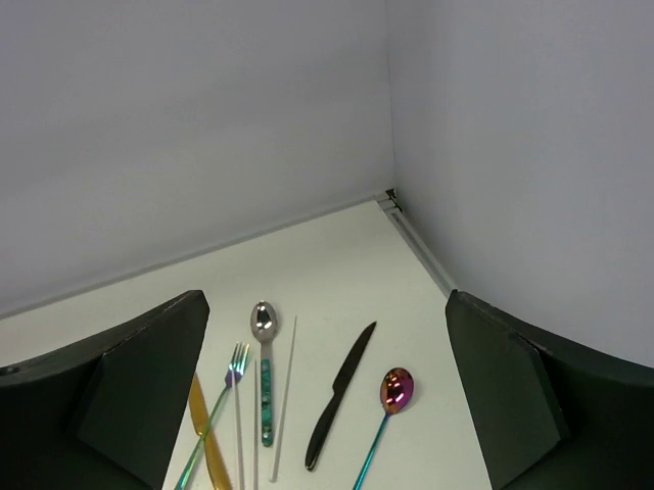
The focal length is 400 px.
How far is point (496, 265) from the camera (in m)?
0.525
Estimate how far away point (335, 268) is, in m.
0.674
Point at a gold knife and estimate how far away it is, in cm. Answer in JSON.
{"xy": [219, 475], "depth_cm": 45.7}
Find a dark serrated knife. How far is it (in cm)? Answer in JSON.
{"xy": [348, 368], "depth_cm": 53.3}
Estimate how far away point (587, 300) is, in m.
0.380
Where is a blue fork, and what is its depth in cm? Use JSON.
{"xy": [239, 357], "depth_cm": 57.1}
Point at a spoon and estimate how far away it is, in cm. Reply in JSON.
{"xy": [264, 324], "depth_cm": 59.3}
